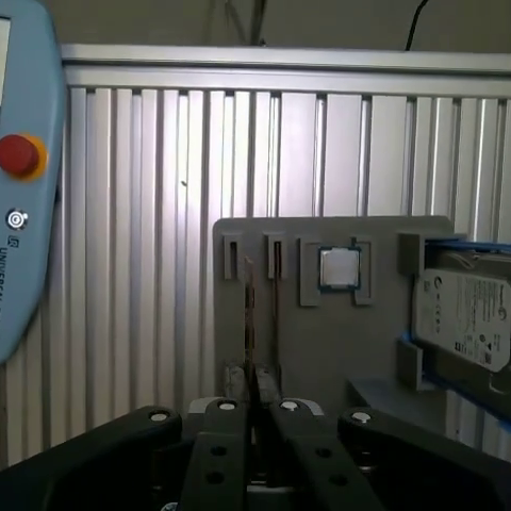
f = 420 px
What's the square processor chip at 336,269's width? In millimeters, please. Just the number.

32

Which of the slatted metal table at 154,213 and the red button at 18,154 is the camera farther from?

slatted metal table

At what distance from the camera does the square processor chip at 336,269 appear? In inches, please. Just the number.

13.9

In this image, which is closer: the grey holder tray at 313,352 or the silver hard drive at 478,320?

silver hard drive

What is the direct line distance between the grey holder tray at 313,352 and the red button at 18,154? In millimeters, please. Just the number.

287

